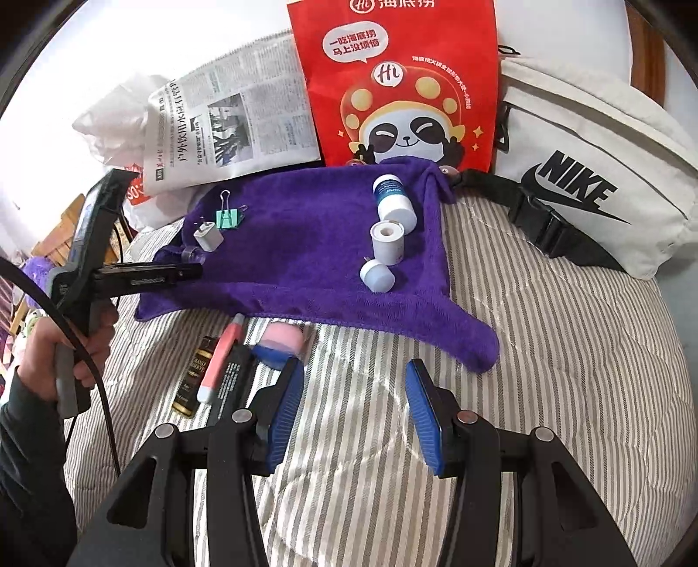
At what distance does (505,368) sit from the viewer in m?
0.171

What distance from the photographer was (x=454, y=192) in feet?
1.013

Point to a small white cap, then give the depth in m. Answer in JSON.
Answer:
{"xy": [377, 274], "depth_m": 0.212}

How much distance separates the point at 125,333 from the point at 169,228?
226mm

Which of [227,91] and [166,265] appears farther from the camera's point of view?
[227,91]

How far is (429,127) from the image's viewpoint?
0.264 meters

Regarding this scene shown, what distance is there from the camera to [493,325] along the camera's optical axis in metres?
0.196

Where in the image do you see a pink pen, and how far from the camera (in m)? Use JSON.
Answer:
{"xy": [217, 364], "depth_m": 0.198}

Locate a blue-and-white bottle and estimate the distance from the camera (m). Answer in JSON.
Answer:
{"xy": [392, 201], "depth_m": 0.248}

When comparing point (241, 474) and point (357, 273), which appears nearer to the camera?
point (241, 474)

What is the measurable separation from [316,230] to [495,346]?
8.63 inches

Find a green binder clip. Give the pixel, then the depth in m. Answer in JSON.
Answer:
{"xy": [229, 217], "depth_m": 0.324}

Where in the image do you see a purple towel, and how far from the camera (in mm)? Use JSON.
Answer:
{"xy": [305, 244], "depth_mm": 283}

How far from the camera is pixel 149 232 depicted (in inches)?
16.27

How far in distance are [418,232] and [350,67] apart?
0.693ft

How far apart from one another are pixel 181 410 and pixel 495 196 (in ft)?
1.329

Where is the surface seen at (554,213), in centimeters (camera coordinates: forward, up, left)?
(20.4, 8.4, -19.9)

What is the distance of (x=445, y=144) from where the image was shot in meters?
0.277

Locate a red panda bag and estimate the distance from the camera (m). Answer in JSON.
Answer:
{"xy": [402, 83], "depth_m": 0.227}

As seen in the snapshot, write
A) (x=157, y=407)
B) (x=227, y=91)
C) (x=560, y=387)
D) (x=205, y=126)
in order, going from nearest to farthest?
(x=560, y=387) < (x=157, y=407) < (x=227, y=91) < (x=205, y=126)

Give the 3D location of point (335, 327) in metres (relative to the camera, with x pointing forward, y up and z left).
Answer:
(0.217, -0.025, 0.016)

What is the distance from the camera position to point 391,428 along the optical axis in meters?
0.163

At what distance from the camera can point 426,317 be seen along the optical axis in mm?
178
